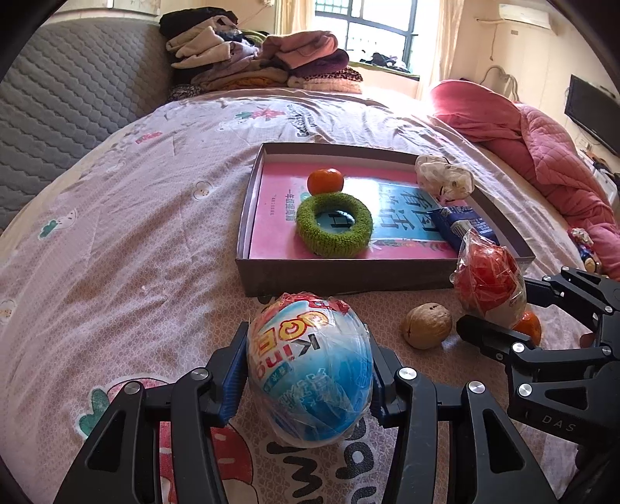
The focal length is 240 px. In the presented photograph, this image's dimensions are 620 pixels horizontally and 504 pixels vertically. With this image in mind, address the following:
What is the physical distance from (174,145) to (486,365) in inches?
20.31

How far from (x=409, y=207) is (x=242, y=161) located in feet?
0.74

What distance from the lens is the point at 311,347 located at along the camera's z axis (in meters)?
0.07

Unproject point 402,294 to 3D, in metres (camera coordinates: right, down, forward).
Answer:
(0.074, 0.022, 0.174)

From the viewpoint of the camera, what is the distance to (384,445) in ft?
0.32

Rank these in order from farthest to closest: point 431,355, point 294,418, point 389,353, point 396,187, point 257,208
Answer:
1. point 396,187
2. point 257,208
3. point 431,355
4. point 389,353
5. point 294,418

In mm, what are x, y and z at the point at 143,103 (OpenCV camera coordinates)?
(-679, -678, 648)

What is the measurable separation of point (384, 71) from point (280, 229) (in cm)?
296.2

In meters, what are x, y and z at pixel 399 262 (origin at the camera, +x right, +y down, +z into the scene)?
(0.063, -0.002, 0.153)

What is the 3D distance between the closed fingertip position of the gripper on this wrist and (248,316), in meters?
0.04

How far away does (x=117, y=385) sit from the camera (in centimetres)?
10.0

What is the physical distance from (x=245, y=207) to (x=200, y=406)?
0.523ft

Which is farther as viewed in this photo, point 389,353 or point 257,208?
point 257,208

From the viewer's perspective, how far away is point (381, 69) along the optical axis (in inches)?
77.37

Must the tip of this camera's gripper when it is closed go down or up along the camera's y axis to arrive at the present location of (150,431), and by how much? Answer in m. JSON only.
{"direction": "down", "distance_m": 0.021}

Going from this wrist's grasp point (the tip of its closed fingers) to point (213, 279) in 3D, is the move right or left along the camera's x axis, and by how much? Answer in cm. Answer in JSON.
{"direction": "left", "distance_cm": 7.0}

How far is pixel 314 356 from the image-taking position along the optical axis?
71 millimetres

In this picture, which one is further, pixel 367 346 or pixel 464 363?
pixel 464 363

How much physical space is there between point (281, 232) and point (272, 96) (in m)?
0.68

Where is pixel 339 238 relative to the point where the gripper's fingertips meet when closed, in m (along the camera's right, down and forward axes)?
(0.025, -0.055, 0.047)

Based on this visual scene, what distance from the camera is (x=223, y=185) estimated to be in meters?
0.26

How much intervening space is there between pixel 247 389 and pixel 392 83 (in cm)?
312.4

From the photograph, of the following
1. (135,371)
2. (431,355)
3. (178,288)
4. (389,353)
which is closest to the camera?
(389,353)

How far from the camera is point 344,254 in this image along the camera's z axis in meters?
0.18

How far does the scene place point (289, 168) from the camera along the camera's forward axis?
0.30m

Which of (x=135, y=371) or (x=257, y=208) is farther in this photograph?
(x=257, y=208)

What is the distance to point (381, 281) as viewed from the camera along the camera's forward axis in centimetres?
16.5
